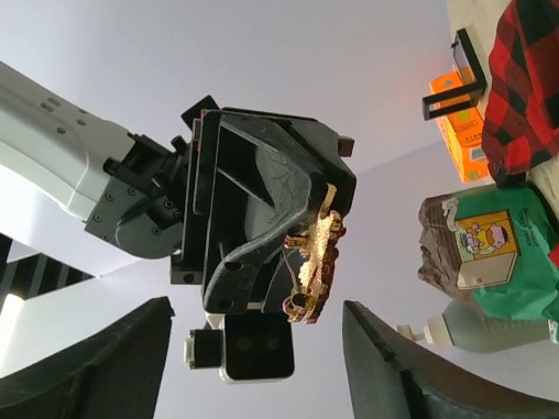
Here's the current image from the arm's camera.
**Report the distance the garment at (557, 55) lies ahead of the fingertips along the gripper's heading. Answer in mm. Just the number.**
196

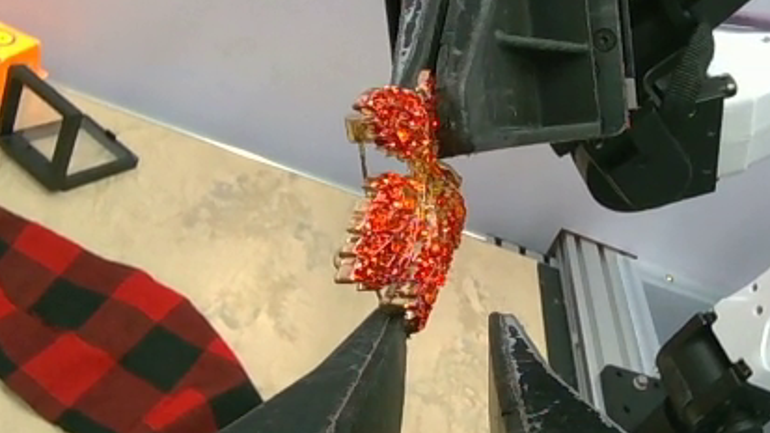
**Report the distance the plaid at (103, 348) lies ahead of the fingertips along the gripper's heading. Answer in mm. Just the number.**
160

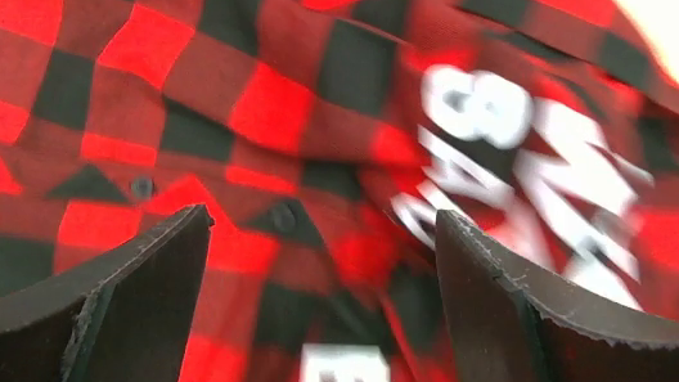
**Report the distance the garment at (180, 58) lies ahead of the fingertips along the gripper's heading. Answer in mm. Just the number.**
128

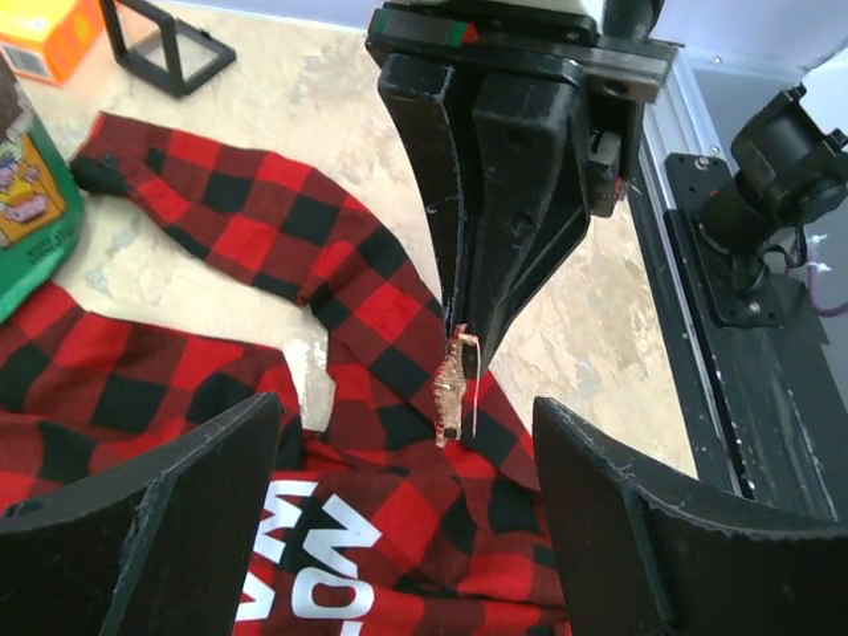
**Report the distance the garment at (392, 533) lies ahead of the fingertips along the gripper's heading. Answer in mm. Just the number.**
20

